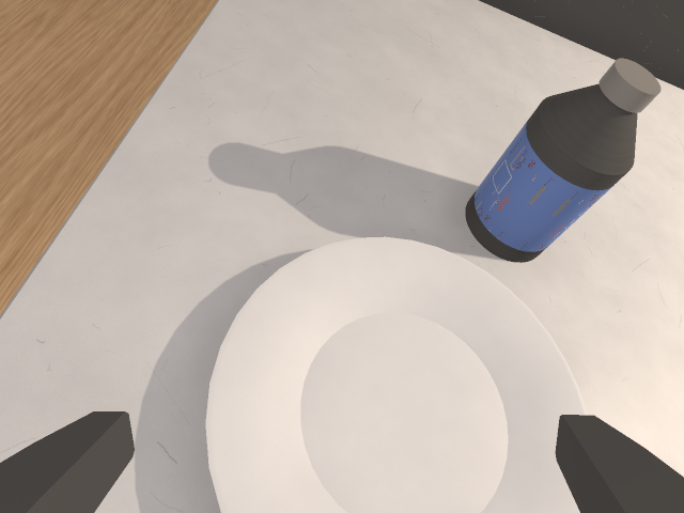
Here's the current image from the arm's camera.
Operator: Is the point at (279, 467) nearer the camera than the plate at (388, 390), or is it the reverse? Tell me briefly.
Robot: the point at (279, 467)
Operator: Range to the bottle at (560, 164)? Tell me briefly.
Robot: 0.276 m or so.
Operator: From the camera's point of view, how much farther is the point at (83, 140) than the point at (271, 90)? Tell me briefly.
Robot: Close to 0.724 m.
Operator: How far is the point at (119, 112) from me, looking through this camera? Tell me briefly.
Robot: Somewhere near 1.173 m.
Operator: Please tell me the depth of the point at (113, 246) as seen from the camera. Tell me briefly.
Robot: Approximately 0.277 m.
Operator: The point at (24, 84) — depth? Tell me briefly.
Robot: The point at (24, 84) sits about 1.145 m away.
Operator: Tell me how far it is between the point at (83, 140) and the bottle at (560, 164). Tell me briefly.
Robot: About 1.095 m, straight-line.
